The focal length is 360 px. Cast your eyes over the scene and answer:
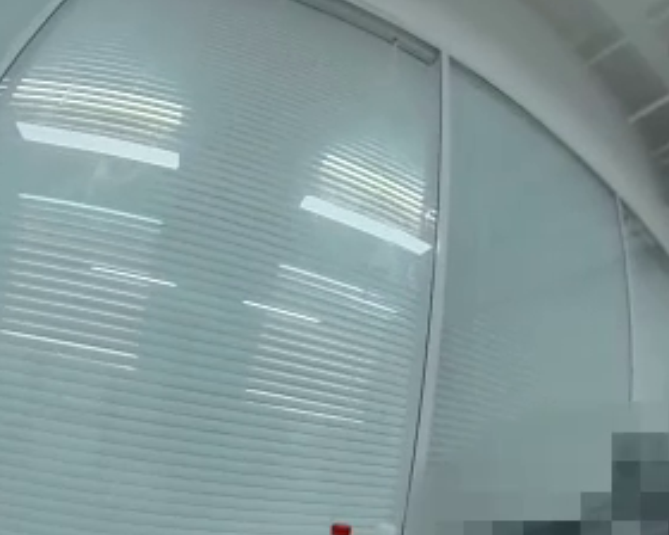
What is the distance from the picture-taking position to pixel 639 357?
1311mm

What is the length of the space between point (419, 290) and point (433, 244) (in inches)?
5.60

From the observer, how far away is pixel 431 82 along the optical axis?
1.224 metres

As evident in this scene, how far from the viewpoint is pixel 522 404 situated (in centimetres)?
90.0

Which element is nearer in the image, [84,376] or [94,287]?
[84,376]

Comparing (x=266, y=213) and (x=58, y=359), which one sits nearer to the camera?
(x=58, y=359)

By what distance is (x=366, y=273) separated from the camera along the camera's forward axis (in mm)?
837

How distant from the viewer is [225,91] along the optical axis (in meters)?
0.877

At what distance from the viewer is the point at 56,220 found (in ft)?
2.027

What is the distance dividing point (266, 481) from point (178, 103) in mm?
844

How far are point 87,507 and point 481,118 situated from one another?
155.3 centimetres

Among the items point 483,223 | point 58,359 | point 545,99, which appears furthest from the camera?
point 545,99

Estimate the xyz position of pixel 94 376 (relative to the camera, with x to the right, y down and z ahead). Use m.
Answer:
(-0.426, 0.164, 0.546)

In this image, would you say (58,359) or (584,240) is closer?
(58,359)

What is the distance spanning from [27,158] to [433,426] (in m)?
1.058

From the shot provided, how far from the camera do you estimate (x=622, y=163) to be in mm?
1841

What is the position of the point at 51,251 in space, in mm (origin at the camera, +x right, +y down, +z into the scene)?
(-521, -64, 595)

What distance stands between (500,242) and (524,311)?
0.219 metres

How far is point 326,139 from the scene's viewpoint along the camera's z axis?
93.6cm

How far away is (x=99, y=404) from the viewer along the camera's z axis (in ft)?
1.741

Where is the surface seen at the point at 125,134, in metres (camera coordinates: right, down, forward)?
(-0.432, -0.306, 0.738)

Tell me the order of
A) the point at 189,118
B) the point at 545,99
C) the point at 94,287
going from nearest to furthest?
the point at 94,287 → the point at 189,118 → the point at 545,99

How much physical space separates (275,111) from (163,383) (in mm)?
686
